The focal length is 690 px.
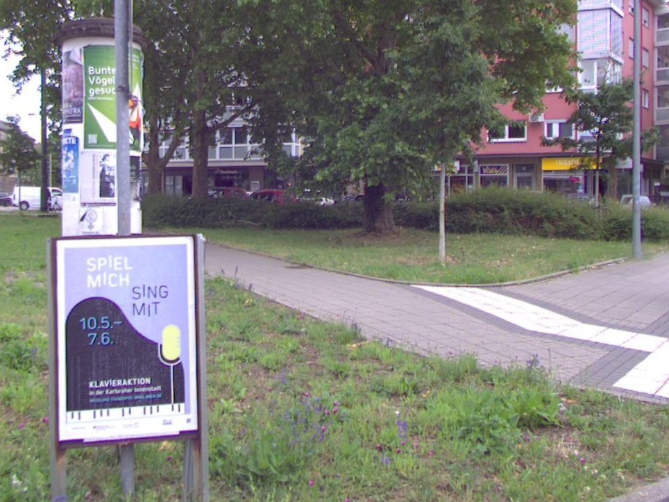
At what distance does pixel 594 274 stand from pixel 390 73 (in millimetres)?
7255

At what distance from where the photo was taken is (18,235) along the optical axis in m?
21.6

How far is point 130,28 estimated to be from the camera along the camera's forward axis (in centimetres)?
315

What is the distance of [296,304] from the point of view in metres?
8.61

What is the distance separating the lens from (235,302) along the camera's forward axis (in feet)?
28.0

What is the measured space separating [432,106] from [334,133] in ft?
16.2

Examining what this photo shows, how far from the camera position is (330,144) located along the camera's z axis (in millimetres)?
17314

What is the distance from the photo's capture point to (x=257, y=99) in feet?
88.5

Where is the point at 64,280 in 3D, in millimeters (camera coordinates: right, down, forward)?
(-4180, 455, 10304)

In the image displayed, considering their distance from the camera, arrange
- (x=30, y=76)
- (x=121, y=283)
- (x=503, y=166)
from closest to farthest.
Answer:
1. (x=121, y=283)
2. (x=30, y=76)
3. (x=503, y=166)

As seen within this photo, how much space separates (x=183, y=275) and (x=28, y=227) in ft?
55.8

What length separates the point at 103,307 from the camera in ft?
26.8

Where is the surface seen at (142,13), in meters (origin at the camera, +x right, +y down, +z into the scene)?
(-0.78, -0.93, 2.68)

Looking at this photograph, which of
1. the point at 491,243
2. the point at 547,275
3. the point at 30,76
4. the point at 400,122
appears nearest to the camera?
the point at 547,275

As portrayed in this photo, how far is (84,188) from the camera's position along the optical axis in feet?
35.6

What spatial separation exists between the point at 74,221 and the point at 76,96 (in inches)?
78.7

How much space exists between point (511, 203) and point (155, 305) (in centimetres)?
1699

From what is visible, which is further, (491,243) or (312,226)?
(312,226)

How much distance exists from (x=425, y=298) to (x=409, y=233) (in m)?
12.5

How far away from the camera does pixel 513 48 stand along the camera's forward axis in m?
19.7

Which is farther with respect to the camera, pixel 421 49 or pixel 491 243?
pixel 491 243

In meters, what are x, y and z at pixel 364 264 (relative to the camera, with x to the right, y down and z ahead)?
(0.53, 0.24, 13.28)

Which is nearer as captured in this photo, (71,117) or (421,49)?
(71,117)
